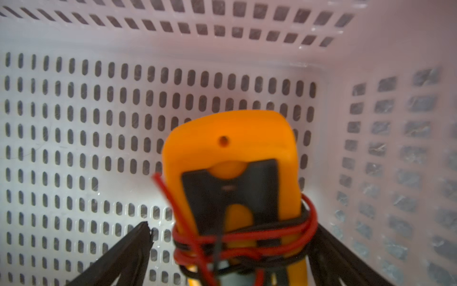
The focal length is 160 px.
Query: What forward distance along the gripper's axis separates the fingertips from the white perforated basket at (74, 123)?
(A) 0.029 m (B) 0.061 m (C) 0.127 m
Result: B
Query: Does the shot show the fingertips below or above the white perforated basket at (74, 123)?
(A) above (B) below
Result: B
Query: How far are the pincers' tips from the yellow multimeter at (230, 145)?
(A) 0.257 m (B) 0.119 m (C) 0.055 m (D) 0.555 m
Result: C
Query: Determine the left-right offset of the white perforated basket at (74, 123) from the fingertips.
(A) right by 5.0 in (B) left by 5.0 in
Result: B
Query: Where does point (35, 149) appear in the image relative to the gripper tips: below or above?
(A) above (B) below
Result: A
